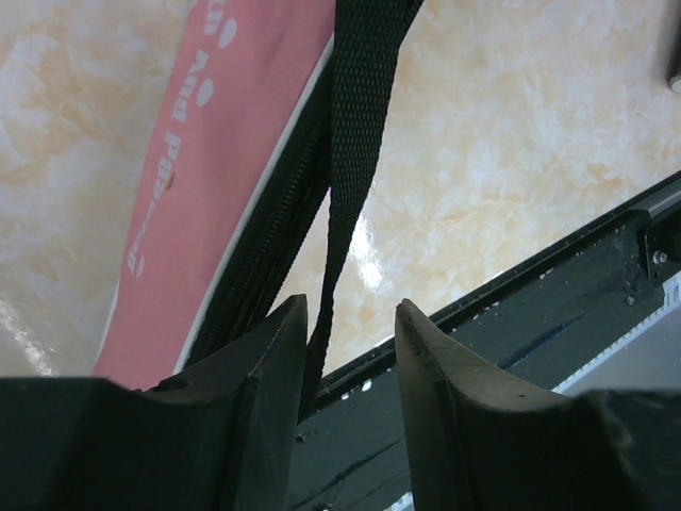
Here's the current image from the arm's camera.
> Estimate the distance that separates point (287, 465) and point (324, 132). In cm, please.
The direct distance between point (287, 465) and point (324, 132) works out to 9 centimeters.
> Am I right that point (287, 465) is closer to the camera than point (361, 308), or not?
Yep.
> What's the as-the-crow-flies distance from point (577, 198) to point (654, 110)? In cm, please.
The distance separating point (577, 198) and point (654, 110) is roughly 12 centimeters.
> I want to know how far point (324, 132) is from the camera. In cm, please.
Relative to the camera, point (324, 132) sits at a depth of 11 centimeters.
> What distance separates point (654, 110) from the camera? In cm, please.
The distance from the camera to point (654, 110) is 39 centimeters.
